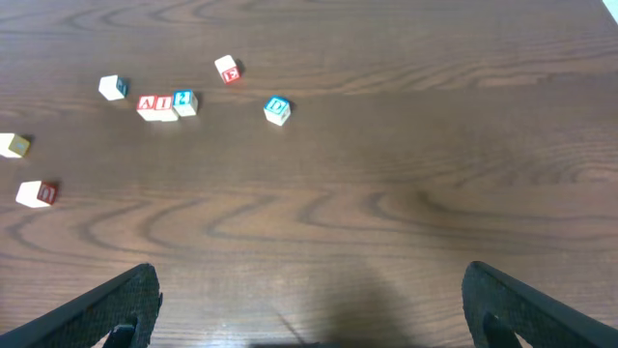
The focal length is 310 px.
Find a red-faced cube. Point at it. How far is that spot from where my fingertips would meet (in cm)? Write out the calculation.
Where the fingertips would meet: at (305, 287), depth ≈ 9.5 cm
Red-faced cube: at (37, 192), depth ≈ 46.1 cm
Ahead = object depth - fingertip depth = 46.1 - 9.5 = 36.6 cm
Right of the fingertips ≈ -40.0 cm
Down from the fingertips ≈ -0.5 cm
Distance = √(ahead² + right² + down²) = √(36.6² + (-40.0)² + (-0.5)²) = 54.2 cm
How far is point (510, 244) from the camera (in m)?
0.407
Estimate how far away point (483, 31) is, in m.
0.565
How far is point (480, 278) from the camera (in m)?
0.084
